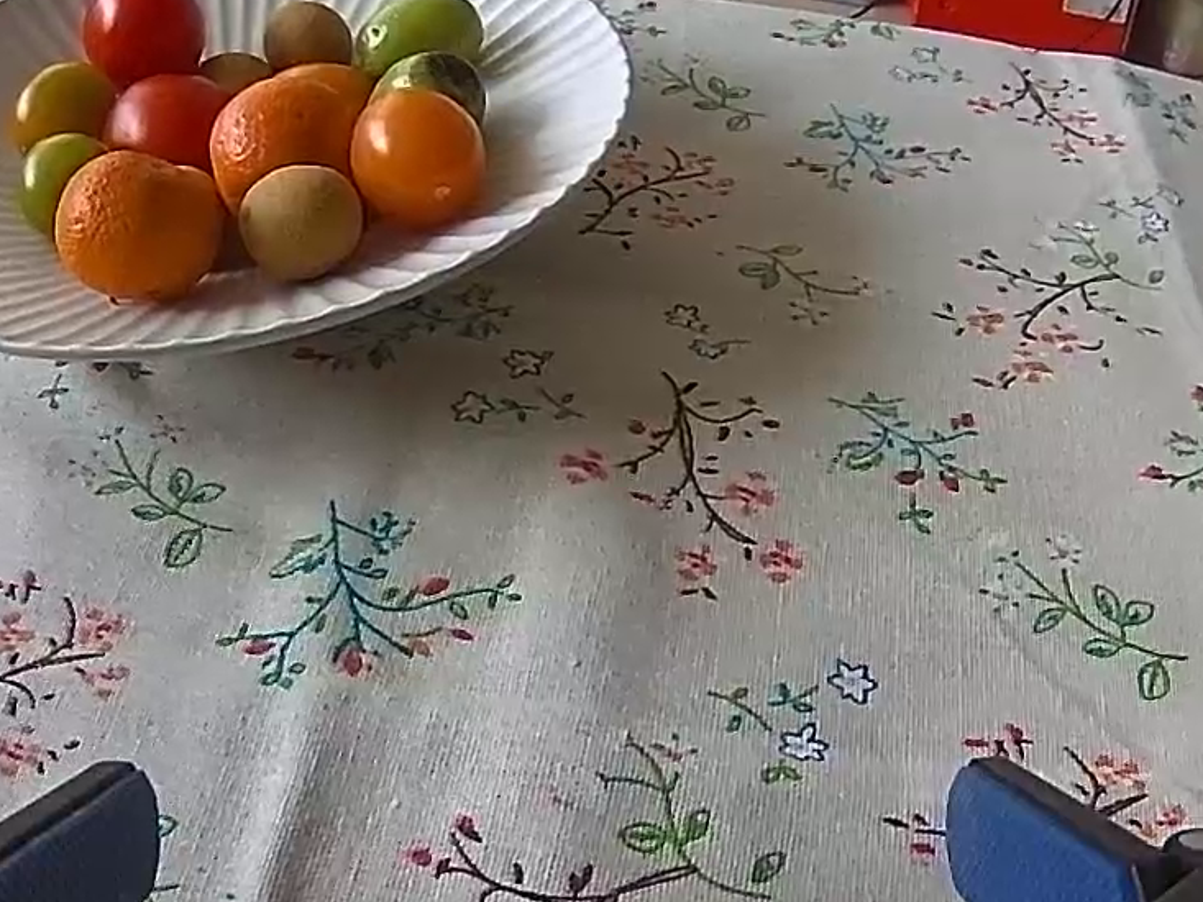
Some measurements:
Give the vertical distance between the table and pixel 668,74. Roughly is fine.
Its height is 0 centimeters.

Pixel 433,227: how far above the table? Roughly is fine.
It's 3 centimeters up.

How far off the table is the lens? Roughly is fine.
The camera is at 19 centimeters.

